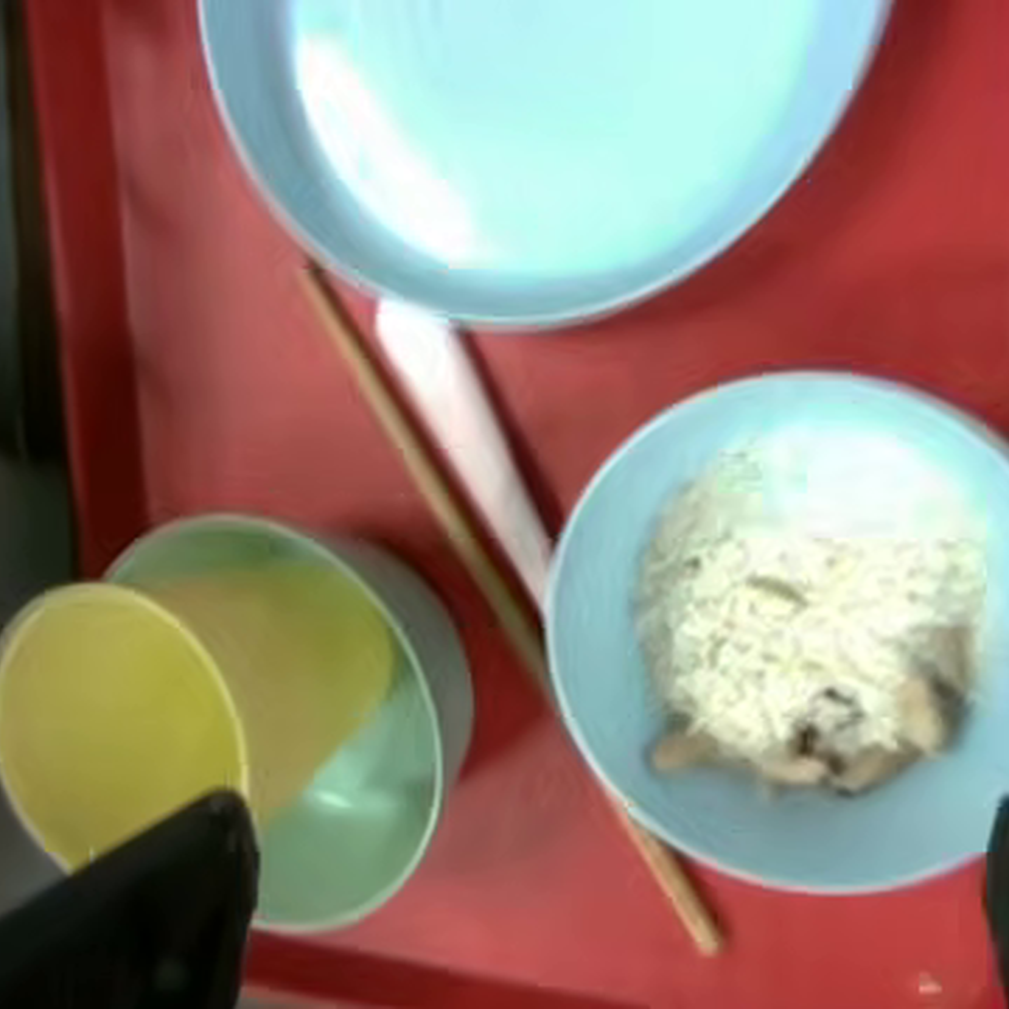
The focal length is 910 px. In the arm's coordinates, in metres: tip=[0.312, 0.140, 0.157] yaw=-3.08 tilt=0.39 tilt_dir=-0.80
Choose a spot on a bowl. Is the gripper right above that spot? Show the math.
Bowl: at (822, 632)
Spot straight below the gripper: (770, 557)
Gap right in the picture ≈ 0.015 m
Gap up in the picture ≈ -0.018 m
Picture right, in the arm's axes = (cos(yaw), sin(yaw)) = (cos(-3.08), sin(-3.08)) = (-0.998, -0.062)
Picture up, in the arm's axes = (-sin(yaw), cos(yaw)) = (0.062, -0.998)
Move = gap right × picture right + gap up × picture up = 0.015 × (-0.998, -0.062) + (-0.018) × (0.062, -0.998) = (-0.016, 0.017) m
Target = tip + move = (0.312, 0.140) + (-0.016, 0.017) = (0.296, 0.157) m
Length of the move = √((-0.016)² + 0.017²) = 0.023 m
Lined up (within 0.02 m)? 0.023 ≥ 0.02, so no
